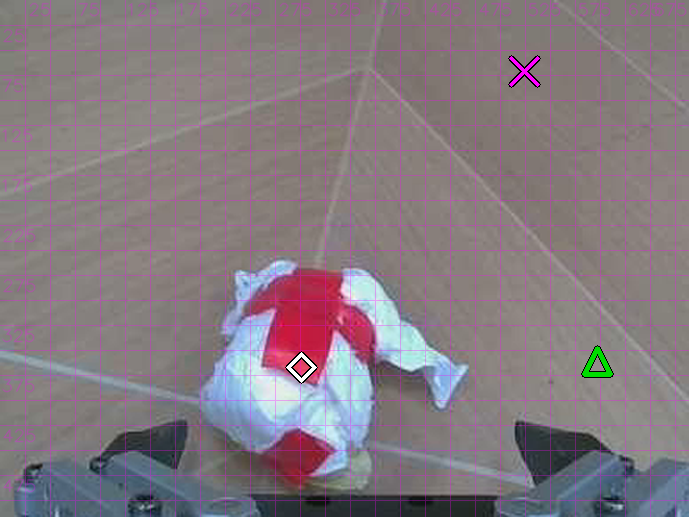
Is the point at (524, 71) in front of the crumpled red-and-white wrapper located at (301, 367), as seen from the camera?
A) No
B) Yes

A)

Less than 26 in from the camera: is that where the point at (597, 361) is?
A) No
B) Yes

B)

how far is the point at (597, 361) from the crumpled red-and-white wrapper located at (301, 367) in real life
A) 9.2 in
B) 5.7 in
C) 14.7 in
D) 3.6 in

B)

